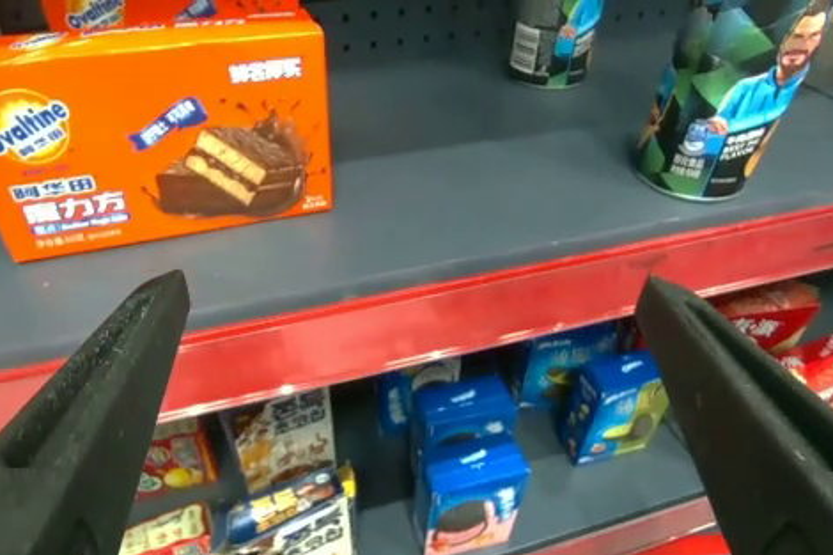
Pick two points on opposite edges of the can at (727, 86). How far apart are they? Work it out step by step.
True size ~ 6.9 cm
Edge pixels: (672, 61), (785, 113)
Size in pixels = sqrt((785 - 672)**2 + (113 - 61)**2) = 124 px
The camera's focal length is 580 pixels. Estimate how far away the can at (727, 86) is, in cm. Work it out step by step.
Depth = focal length * true size / size in pixels = 580 * 6.9 / 124 = 32.3 cm
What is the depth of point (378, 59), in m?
0.515
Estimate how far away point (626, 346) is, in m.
0.664
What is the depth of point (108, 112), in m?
0.265
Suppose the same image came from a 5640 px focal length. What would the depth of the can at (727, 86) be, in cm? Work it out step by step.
Depth = focal length * true size / size in pixels = 5640 * 6.9 / 124 = 313.8 cm
